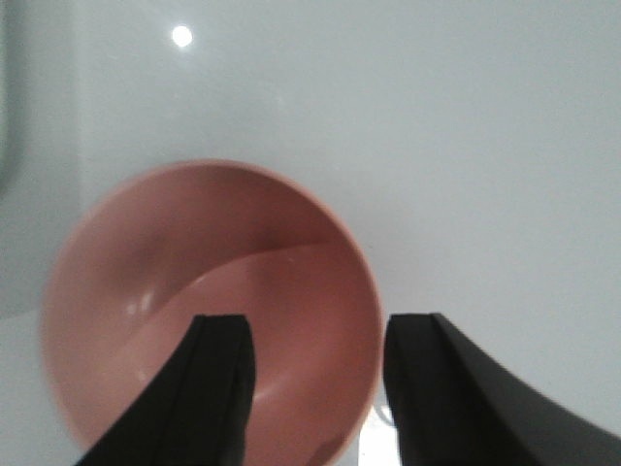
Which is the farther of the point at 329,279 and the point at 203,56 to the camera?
the point at 203,56

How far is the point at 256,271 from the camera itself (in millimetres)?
229

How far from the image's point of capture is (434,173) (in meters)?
0.25

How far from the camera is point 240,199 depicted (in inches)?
8.10

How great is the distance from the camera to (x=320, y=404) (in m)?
0.20

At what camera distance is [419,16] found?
0.846 feet

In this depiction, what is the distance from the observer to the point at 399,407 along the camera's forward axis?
9.6cm

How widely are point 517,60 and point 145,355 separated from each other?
241mm

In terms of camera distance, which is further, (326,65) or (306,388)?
(326,65)

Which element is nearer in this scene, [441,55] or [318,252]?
[318,252]

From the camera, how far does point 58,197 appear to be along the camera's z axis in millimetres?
253

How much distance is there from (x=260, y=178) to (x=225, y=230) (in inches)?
1.53

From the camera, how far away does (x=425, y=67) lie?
255 millimetres

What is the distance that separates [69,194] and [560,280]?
0.837ft

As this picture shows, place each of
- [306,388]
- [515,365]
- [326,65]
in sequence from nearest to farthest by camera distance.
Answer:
1. [306,388]
2. [515,365]
3. [326,65]

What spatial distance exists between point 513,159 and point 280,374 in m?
0.16

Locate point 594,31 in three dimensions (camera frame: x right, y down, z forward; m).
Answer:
(0.151, -0.100, 0.254)

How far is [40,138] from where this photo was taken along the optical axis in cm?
25.7

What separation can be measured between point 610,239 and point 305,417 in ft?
0.57

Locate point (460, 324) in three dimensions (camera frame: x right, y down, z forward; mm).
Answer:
(76, 52, 240)

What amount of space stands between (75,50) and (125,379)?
17.5cm

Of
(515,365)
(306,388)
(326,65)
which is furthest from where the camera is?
(326,65)

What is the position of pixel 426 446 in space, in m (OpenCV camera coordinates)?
(0.019, 0.035, 0.076)
